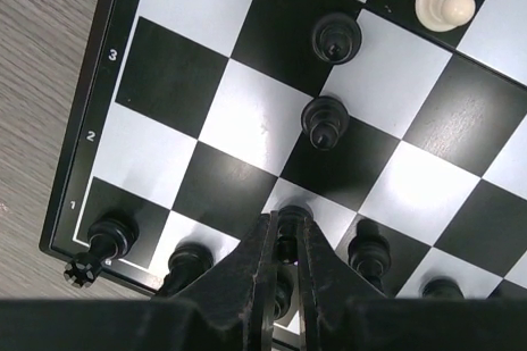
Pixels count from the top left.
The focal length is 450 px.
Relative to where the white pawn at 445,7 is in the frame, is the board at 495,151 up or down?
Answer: down
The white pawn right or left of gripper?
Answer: right
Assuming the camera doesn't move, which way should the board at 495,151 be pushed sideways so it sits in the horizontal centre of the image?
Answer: left
